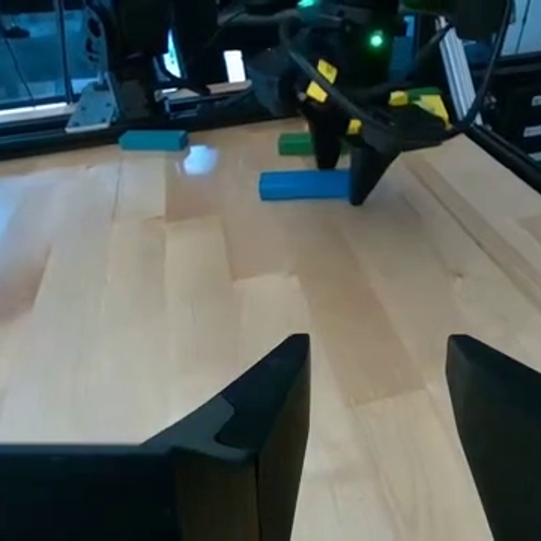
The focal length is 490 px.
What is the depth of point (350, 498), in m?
0.226
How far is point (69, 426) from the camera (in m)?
0.264
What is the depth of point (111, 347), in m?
0.309
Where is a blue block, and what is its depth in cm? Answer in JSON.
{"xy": [140, 140], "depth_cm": 54.2}
